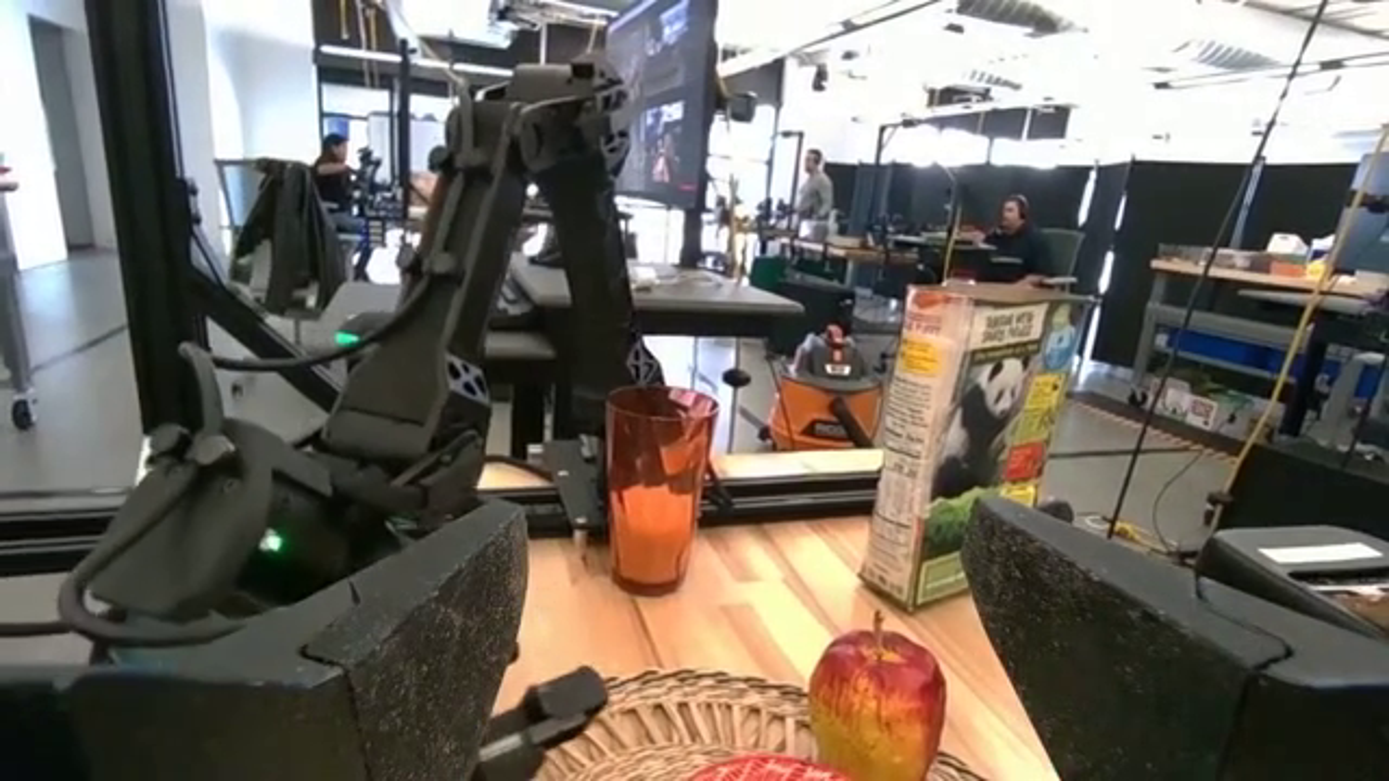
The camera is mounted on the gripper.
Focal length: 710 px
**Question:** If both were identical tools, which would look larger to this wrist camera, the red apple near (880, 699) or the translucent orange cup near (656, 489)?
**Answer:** The red apple.

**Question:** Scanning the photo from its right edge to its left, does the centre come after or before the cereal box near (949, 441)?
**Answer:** After.

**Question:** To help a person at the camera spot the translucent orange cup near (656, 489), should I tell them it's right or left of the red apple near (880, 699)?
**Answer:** Left.

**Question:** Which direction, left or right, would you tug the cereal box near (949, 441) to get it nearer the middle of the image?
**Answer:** Left.

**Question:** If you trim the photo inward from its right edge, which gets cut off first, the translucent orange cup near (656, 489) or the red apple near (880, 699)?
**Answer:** The red apple.

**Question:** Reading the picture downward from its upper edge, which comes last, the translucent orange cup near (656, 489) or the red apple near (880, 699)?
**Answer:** The red apple.

